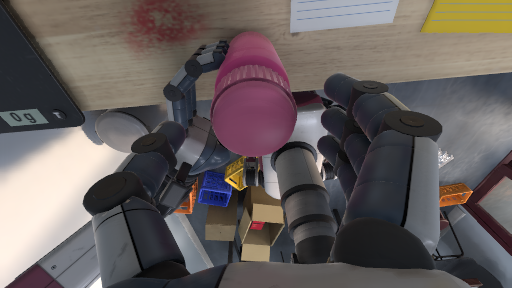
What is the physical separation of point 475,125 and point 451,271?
1.611 meters

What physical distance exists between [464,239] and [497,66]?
279.2cm

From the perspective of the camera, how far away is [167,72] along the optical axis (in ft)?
0.894

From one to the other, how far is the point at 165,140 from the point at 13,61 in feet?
0.976

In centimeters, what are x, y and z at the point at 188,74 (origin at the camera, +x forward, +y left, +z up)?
(17.9, 6.2, 6.4)

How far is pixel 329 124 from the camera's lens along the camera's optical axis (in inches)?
4.89

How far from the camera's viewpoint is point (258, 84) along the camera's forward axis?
0.118 m

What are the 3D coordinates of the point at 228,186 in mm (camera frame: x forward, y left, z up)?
(1565, 222, -342)

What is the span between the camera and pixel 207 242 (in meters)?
2.425

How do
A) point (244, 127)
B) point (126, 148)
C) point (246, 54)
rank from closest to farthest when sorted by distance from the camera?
point (244, 127) < point (246, 54) < point (126, 148)

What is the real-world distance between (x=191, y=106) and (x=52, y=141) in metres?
0.969

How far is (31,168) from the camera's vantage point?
0.731 m

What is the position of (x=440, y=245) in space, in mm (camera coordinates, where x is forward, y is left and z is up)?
(2343, -2225, -1224)

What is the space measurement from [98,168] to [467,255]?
3370 mm

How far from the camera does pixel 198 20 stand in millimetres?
236

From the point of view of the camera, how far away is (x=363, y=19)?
9.38 inches

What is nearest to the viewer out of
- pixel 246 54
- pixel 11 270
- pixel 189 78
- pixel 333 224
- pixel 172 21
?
pixel 246 54

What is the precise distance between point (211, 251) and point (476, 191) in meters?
2.996

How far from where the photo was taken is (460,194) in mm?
1886

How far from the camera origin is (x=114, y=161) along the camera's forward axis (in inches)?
45.00

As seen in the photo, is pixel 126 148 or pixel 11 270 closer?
pixel 11 270

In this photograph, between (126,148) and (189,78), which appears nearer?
(189,78)
